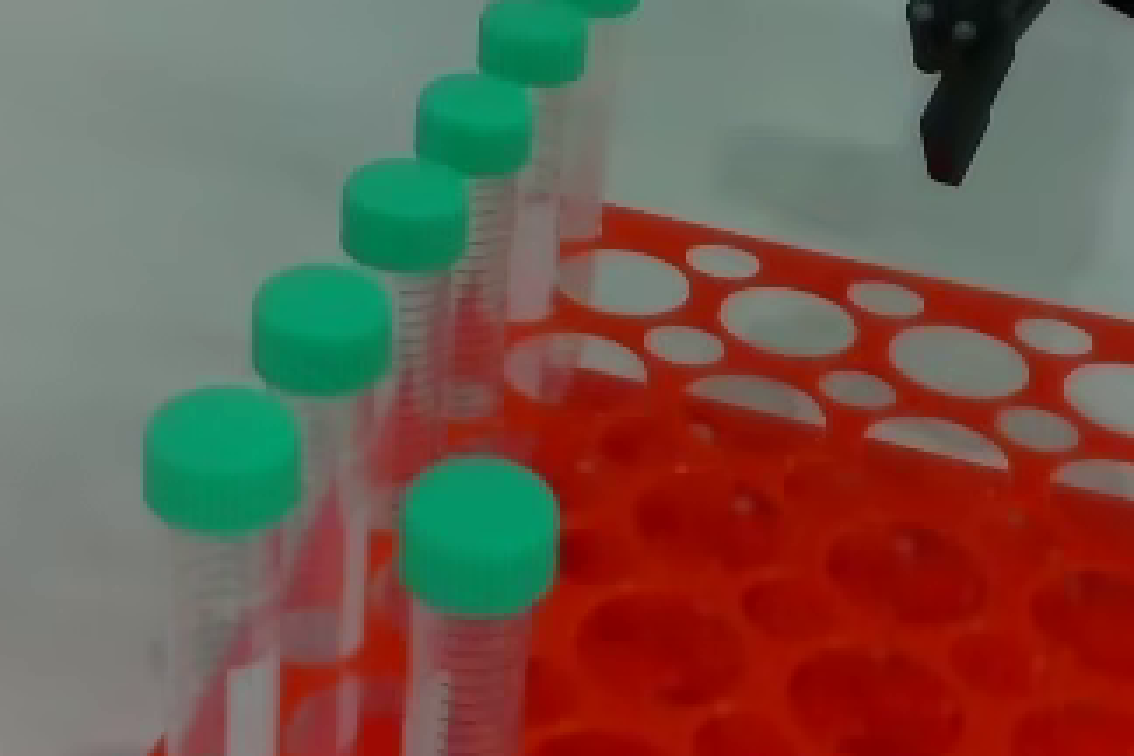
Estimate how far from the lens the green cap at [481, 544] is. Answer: 0.268 metres
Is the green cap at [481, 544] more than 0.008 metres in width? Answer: yep
